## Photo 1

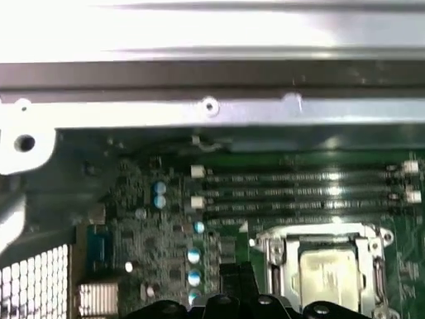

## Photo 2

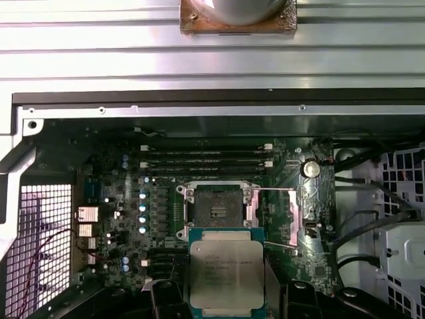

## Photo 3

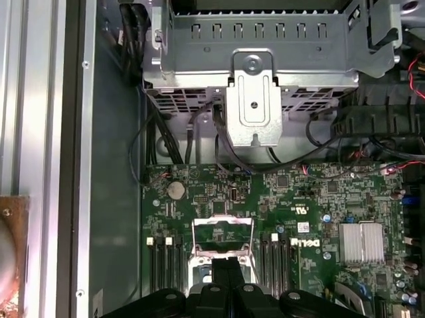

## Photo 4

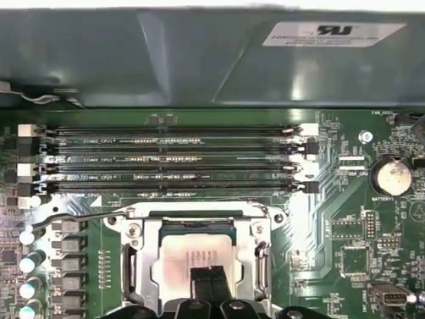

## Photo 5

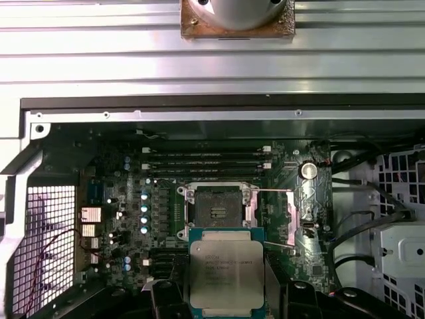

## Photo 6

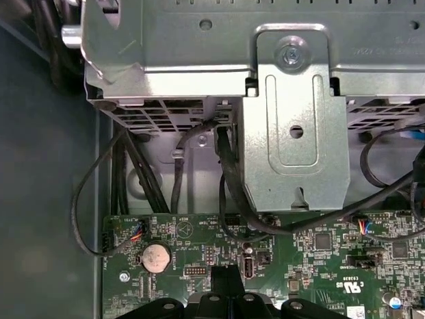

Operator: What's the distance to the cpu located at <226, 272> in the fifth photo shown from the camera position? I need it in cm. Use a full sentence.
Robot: The picture puts the cpu located at <226, 272> in the fifth photo shown at a depth of 15.2 centimetres.
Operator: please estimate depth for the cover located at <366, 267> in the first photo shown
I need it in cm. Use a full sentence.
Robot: The picture puts the cover located at <366, 267> in the first photo shown at a depth of 22.6 centimetres.
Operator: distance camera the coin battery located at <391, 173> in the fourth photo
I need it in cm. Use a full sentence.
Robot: The coin battery located at <391, 173> in the fourth photo sits 19.8 centimetres from the camera.
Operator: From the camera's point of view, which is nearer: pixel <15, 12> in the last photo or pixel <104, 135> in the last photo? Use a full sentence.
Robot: Of pixel <15, 12> in the last photo and pixel <104, 135> in the last photo, nearest the camera position is pixel <15, 12> in the last photo.
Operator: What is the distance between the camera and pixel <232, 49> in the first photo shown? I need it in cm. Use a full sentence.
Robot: By my estimate, pixel <232, 49> in the first photo shown is 26.6 centimetres from the camera.
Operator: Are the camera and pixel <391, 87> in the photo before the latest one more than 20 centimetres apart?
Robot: Yes
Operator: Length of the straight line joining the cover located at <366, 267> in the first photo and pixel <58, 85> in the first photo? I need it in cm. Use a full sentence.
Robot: The cover located at <366, 267> in the first photo and pixel <58, 85> in the first photo are 22.2 centimetres apart.
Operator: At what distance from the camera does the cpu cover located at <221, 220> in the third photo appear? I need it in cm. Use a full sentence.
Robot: The camera depth at the cpu cover located at <221, 220> in the third photo is 29.0 centimetres.
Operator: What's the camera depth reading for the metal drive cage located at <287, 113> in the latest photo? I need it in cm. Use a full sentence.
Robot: The z-distance from the camera to the metal drive cage located at <287, 113> in the latest photo is 12.5 centimetres.
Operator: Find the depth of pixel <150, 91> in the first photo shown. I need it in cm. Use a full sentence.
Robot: The depth of pixel <150, 91> in the first photo shown is 8.9 centimetres.
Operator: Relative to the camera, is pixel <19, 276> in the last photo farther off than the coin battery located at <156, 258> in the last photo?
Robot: No
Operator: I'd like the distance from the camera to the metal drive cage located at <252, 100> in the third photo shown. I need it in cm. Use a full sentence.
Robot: From where the picture was taken, the metal drive cage located at <252, 100> in the third photo shown is about 22.9 centimetres away.
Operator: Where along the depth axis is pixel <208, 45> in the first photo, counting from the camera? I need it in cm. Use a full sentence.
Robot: The picture puts pixel <208, 45> in the first photo at a depth of 26.6 centimetres.
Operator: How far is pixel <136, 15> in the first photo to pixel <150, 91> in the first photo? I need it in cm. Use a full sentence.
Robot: The 3D distance between pixel <136, 15> in the first photo and pixel <150, 91> in the first photo comes to 21.0 centimetres.
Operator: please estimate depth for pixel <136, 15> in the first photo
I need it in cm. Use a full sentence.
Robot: Pixel <136, 15> in the first photo lies at roughly 26.7 centimetres from the camera.
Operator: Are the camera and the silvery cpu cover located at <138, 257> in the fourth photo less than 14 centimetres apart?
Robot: No
